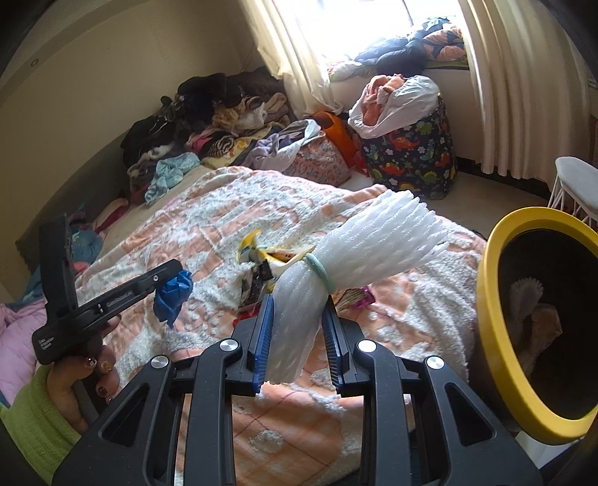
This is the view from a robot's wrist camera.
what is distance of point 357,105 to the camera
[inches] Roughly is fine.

39 in, roughly.

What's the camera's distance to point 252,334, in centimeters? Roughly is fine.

Around 9 cm.

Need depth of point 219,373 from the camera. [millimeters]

63 mm from the camera.

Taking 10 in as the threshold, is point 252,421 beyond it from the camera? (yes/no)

No.

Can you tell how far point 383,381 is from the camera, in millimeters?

I'd say 60 mm.

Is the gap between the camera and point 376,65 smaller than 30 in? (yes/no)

No.

